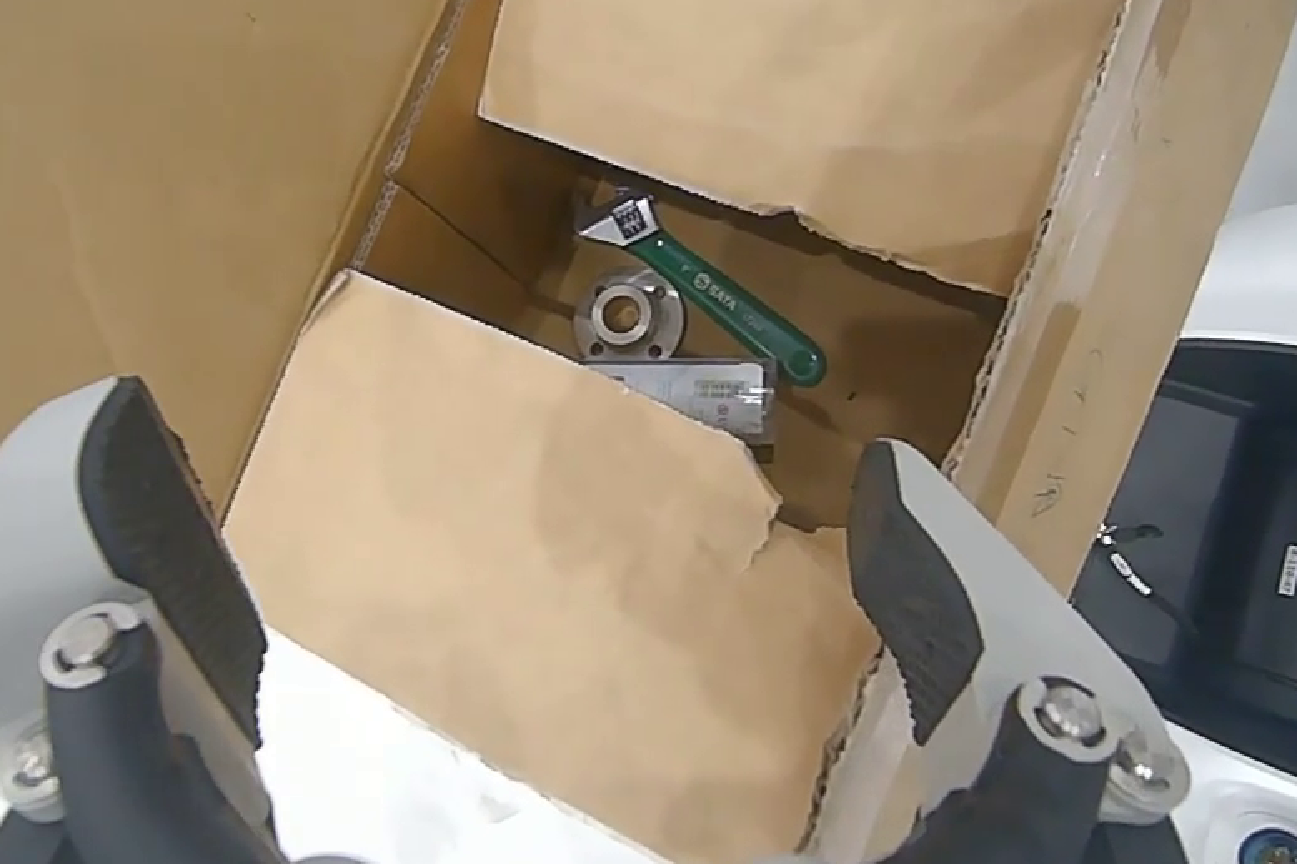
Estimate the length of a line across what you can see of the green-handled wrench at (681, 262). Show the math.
True size ≈ 13.4 cm
Opposite edges: (602, 208), (827, 363)
Apparent size = √((827 − 602)² + (363 − 208)²) = 273 px
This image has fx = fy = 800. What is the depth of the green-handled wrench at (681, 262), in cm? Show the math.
Depth = focal length × true size / apparent size = 800 × 13.4 / 273 = 39.3 cm
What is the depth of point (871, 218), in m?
0.253
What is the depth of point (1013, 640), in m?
0.087
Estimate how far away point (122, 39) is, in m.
0.230
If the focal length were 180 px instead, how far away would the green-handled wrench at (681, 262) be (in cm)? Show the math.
Depth = focal length × true size / apparent size = 180 × 13.4 / 273 = 8.8 cm
